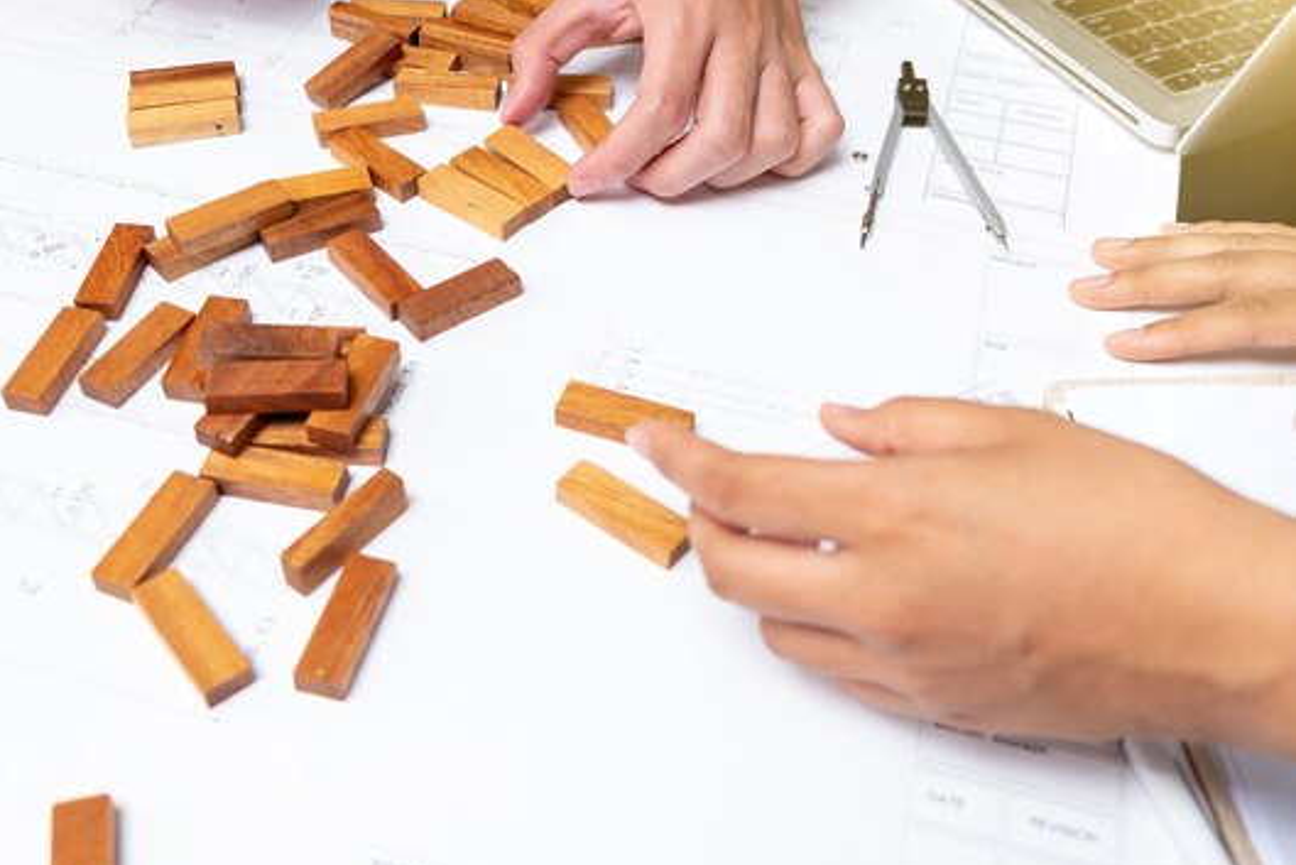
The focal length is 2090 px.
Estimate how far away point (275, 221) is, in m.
0.808
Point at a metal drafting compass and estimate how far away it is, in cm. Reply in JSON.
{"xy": [951, 150], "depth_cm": 85.0}
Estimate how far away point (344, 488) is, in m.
0.714
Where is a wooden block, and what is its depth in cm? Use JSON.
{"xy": [275, 385], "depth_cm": 72.4}
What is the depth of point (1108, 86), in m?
0.866
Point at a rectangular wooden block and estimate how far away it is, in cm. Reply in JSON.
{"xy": [278, 479], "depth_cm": 70.9}
